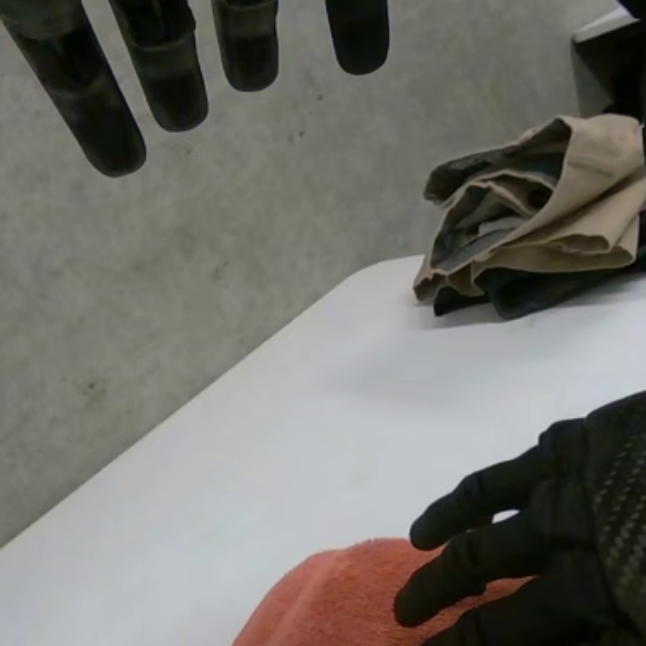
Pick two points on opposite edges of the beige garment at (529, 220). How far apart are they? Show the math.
Real span ≈ 11.1 cm
Opposite edges: (514, 144), (540, 270)
Apparent span = √((540 − 514)² + (270 − 144)²) = 129 px
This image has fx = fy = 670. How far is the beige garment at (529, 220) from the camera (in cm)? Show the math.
Distance from the camera = focal length × real span / apparent span = 670 × 11.1 / 129 = 57.7 cm
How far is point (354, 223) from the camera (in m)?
1.00
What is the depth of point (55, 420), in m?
0.65
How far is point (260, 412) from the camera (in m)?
0.64
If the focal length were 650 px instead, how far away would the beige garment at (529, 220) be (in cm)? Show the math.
Distance from the camera = focal length × real span / apparent span = 650 × 11.1 / 129 = 55.9 cm
